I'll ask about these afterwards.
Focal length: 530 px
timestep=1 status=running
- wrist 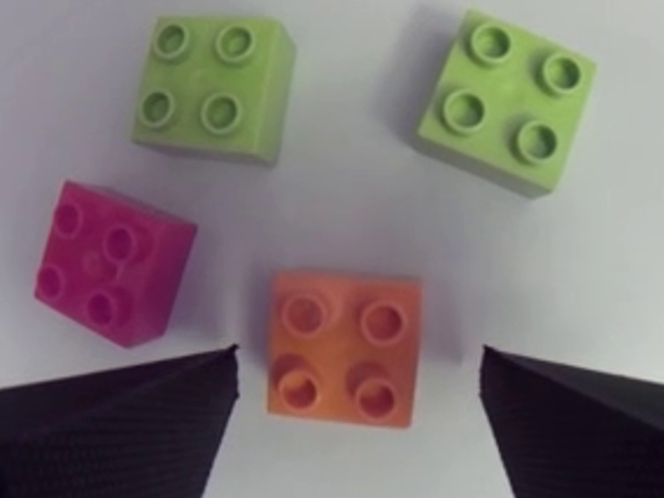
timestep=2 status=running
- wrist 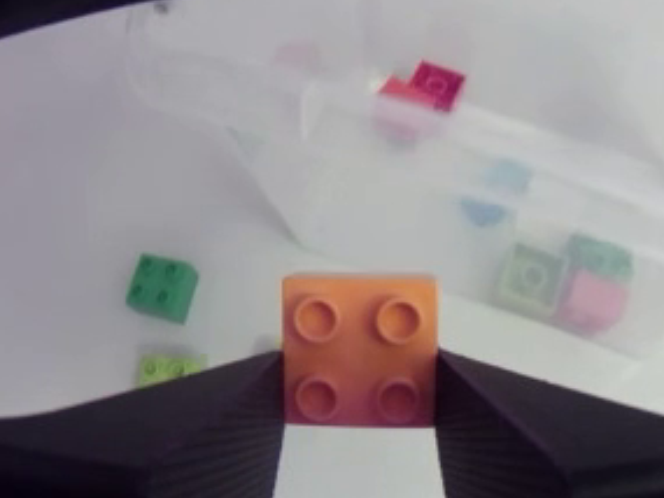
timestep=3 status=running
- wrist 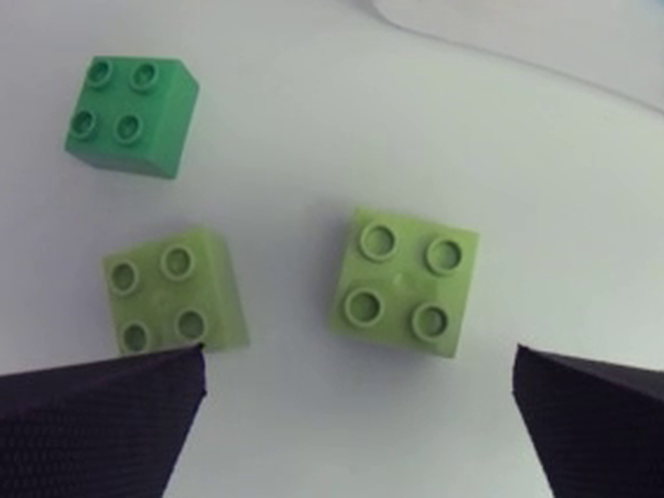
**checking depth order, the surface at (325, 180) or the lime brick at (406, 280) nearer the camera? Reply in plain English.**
In the depth comparison of the surface at (325, 180) and the lime brick at (406, 280), the closer one is the lime brick at (406, 280).

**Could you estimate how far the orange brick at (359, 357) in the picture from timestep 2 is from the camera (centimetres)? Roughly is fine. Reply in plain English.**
The distance between the lens and the orange brick at (359, 357) in the picture from timestep 2 is 10cm.

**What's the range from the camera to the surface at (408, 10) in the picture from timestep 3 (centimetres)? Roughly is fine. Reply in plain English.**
The z-distance from the camera to the surface at (408, 10) in the picture from timestep 3 is 15cm.

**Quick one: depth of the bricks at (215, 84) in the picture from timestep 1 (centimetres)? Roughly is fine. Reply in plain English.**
The range from the camera to the bricks at (215, 84) in the picture from timestep 1 is 11cm.

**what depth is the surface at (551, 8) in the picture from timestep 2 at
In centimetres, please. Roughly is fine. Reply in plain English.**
The range from the camera to the surface at (551, 8) in the picture from timestep 2 is 25cm.

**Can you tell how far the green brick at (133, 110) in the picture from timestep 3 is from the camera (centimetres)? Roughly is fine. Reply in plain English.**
The estimated depth of the green brick at (133, 110) in the picture from timestep 3 from the camera is 14cm.

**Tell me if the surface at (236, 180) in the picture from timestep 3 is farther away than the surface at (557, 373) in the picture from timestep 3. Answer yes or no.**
yes

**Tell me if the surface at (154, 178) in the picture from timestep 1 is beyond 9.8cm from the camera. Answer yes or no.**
yes

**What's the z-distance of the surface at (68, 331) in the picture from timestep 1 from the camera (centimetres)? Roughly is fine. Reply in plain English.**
Relative to the camera, the surface at (68, 331) in the picture from timestep 1 sits at a depth of 14cm.

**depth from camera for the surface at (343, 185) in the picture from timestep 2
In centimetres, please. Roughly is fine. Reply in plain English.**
The surface at (343, 185) in the picture from timestep 2 sits 20cm from the camera.

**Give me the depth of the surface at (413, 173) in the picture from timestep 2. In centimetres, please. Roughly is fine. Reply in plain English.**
Looking through the camera, the surface at (413, 173) in the picture from timestep 2 is about 13cm away.

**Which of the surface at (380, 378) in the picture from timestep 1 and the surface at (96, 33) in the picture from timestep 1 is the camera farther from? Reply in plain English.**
In terms of distance to the camera, between the surface at (380, 378) in the picture from timestep 1 and the surface at (96, 33) in the picture from timestep 1 the larger belongs to the surface at (96, 33) in the picture from timestep 1.

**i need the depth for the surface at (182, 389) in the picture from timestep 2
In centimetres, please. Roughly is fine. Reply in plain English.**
Judging by eye, the surface at (182, 389) in the picture from timestep 2 is 7cm from the camera.

